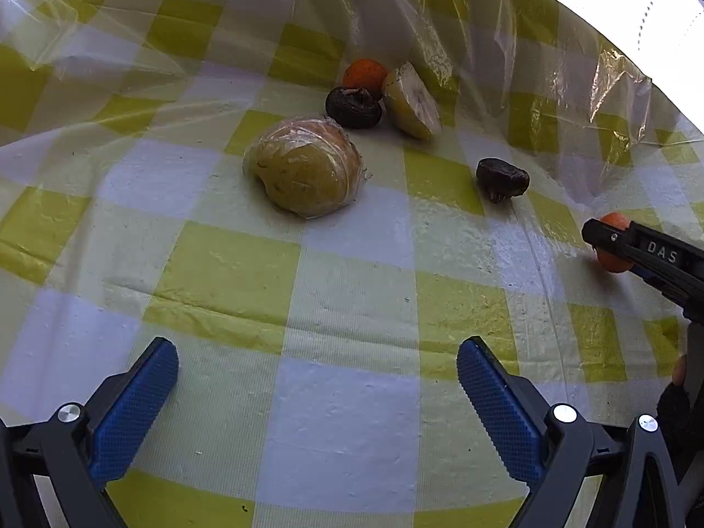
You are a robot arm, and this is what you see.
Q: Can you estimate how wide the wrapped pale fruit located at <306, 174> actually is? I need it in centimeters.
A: 5.5 centimeters or so.
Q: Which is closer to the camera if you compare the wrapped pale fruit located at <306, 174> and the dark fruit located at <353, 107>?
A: Going with the wrapped pale fruit.
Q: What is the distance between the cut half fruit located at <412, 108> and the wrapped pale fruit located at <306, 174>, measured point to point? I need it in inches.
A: I get 4.4 inches.
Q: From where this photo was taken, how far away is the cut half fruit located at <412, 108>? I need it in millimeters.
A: About 219 millimeters from the camera.
